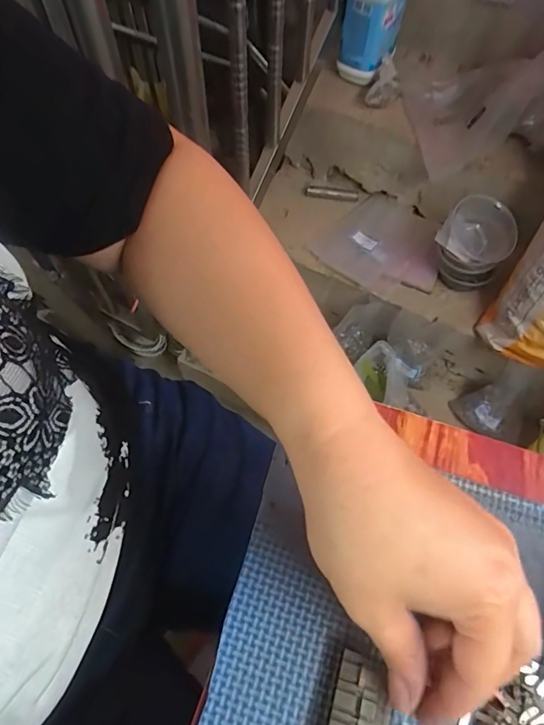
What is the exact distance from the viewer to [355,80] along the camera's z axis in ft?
3.554

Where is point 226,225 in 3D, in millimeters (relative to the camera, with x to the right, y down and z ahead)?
(-26, -77, 266)

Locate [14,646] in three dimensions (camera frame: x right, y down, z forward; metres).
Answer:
(-0.136, 0.150, 0.248)

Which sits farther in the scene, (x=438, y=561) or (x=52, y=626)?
(x=52, y=626)

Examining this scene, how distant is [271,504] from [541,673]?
0.487 feet

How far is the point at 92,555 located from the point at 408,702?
191 millimetres

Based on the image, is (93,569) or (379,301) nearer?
(93,569)

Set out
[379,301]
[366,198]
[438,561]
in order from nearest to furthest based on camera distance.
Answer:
[438,561] < [379,301] < [366,198]

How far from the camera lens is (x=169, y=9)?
53.1 centimetres

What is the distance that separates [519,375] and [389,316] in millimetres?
287

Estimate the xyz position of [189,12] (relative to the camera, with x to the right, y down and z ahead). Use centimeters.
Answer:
(-9.3, -39.7, 53.5)

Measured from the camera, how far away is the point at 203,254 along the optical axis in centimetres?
26.9

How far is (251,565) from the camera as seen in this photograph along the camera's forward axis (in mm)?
244

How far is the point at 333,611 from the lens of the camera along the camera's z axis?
0.235 meters

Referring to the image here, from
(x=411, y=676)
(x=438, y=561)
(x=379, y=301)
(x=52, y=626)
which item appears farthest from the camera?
(x=379, y=301)

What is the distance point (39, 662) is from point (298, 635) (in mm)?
145

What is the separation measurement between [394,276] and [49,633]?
891mm

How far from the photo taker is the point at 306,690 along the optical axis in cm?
21.9

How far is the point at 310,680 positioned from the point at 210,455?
223 millimetres

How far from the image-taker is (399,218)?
1092 millimetres

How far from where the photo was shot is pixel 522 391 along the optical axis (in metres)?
0.972

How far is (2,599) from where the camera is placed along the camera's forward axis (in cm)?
24.7

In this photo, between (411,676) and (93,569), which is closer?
(411,676)
